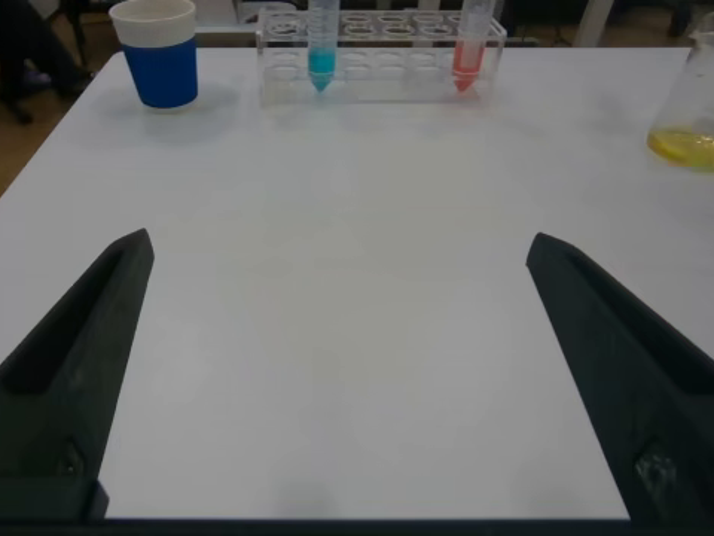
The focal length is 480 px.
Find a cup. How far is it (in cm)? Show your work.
Pixel: (153, 23)
Edge pixels: (125, 55), (195, 54)
Span in pixels = sqrt((195 - 125)^2 + (55 - 54)^2) = 70 px
True span: about 6.4 cm
Distance from the camera = focal length * true span / span in pixels = 480 * 6.4 / 70 = 43.9 cm
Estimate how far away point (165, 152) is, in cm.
43.0
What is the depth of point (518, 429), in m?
0.24
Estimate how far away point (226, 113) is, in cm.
48.4
